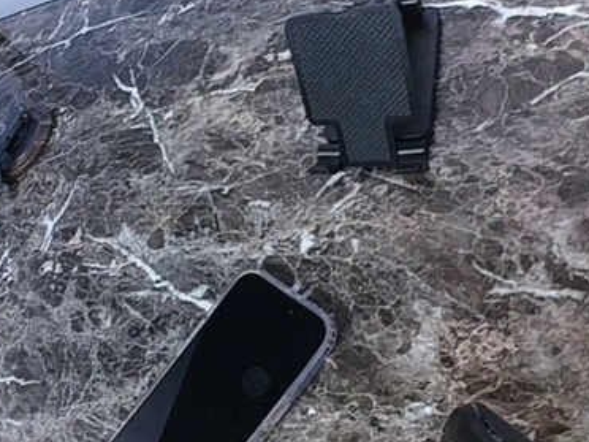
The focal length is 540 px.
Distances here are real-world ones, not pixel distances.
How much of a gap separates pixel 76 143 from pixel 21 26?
1.155ft

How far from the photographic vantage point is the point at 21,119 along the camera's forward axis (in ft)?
1.640

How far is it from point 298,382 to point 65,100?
0.399m

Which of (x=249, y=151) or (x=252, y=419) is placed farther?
(x=249, y=151)

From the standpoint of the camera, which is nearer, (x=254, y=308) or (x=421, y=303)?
(x=421, y=303)

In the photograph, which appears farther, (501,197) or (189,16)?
(189,16)

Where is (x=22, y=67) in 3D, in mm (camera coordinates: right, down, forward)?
(-341, -192, 605)

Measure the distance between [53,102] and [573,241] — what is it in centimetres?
50.4

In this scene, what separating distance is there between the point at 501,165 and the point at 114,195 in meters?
0.287

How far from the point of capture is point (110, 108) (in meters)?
0.476

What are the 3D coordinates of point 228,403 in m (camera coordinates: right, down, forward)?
(-0.033, 0.099, 0.282)

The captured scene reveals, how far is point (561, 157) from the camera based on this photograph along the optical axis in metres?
0.280

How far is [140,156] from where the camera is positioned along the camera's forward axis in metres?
0.424

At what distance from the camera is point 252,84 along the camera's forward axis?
40.8cm

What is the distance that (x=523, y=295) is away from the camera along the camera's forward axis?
0.257 m

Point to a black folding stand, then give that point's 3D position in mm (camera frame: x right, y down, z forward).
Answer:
(364, 83), at (40, -76, 295)

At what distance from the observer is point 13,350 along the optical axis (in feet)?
1.244

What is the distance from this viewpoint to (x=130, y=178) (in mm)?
415
